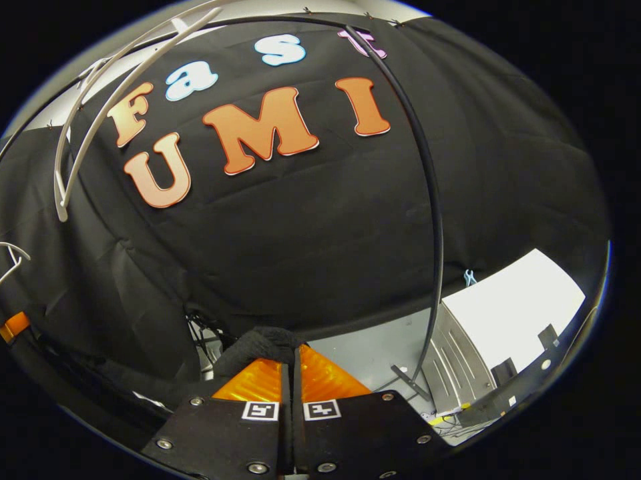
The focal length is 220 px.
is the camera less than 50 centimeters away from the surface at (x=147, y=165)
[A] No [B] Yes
[A]
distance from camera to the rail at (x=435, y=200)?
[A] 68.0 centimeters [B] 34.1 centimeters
[B]
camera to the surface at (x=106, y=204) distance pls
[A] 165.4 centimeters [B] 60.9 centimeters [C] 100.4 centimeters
[B]
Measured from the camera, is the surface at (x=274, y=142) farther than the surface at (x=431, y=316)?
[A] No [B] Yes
[B]
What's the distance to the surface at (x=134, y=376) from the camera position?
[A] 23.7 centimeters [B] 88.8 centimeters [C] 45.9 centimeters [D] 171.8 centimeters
[C]
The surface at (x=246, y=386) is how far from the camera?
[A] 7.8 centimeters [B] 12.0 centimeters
[A]
